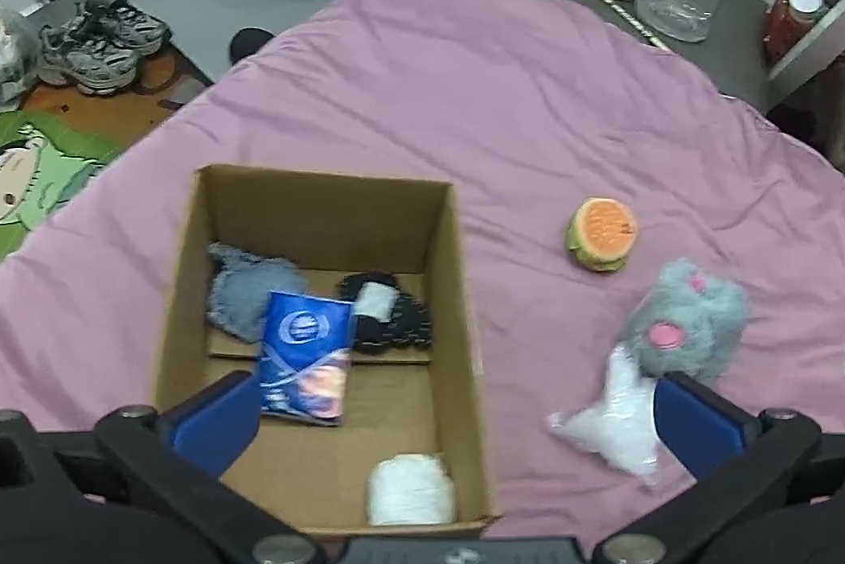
> Tell me the move, in the camera's own directions (left/right, up/down, forward/back), that brings the fluffy grey plush seen at <688, 321> to where the open cardboard box seen at <463, 309> is. Answer in centimetres.
left: 14.1 cm, up: 1.6 cm, back: 4.9 cm
> Which is it in the photo: is the fluffy grey plush seen at <688, 321> to the left or to the right of the white ball?
right
> Benchmarked against the orange-green melon plush seen at <601, 234>, is the open cardboard box seen at <463, 309> farther or closer from the viewer's standpoint?
closer
> Horizontal position check: is the blue tissue pack right or left of the fluffy grey plush seen at <688, 321> in the image?
left
> What is the camera-frame offset (left/right, up/down, forward/back) of the blue tissue pack seen at <306, 357> relative to the orange-green melon plush seen at <601, 234>? Answer in centimetres.
left: 19.5 cm, down: 7.0 cm, back: 12.1 cm
> Judging by the image, which way, down or up, should the fluffy grey plush seen at <688, 321> go to reach the white ball?
down
